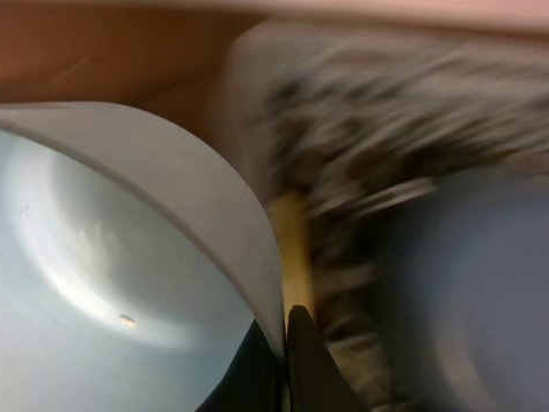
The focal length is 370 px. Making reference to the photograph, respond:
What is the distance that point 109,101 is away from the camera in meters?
0.296

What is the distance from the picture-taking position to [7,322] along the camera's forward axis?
0.422 feet

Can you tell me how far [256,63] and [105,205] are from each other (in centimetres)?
25.3

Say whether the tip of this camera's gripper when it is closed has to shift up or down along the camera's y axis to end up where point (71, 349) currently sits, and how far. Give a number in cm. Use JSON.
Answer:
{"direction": "down", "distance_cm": 1.9}

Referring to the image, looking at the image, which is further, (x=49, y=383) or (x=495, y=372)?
(x=495, y=372)

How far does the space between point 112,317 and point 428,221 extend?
19.9 centimetres

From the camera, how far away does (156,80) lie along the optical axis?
0.313m

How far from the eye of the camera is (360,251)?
329 millimetres

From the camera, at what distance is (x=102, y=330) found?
14.3cm

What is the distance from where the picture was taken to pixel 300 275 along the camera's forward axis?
1.005 ft

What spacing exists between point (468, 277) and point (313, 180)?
14.6 centimetres

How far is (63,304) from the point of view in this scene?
0.461 feet

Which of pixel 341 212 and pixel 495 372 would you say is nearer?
pixel 495 372

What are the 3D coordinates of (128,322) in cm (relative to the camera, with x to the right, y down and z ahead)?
(-5.8, 4.6, 14.6)

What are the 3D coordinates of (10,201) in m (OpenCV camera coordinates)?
(-0.091, -0.001, 0.127)

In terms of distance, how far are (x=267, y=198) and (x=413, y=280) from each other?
13.1cm

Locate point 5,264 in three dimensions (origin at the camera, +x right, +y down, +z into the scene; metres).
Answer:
(-0.095, 0.021, 0.130)

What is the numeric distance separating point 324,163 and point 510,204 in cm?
14.9

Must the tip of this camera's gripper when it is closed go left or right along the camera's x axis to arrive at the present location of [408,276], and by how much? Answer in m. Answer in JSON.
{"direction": "right", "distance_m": 0.088}

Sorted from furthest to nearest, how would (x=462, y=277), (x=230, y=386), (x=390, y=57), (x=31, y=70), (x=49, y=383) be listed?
(x=390, y=57) → (x=31, y=70) → (x=462, y=277) → (x=49, y=383) → (x=230, y=386)

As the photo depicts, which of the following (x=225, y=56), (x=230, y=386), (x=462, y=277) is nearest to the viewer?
(x=230, y=386)

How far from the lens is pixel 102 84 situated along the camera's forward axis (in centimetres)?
29.8

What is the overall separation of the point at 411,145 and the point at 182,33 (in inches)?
9.43

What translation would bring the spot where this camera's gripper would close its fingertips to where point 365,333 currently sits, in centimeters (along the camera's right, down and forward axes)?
(7.8, 7.4, 22.0)

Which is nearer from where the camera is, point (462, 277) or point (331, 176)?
point (462, 277)

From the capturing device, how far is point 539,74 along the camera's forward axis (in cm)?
33.6

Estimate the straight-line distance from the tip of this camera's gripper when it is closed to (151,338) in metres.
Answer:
0.072
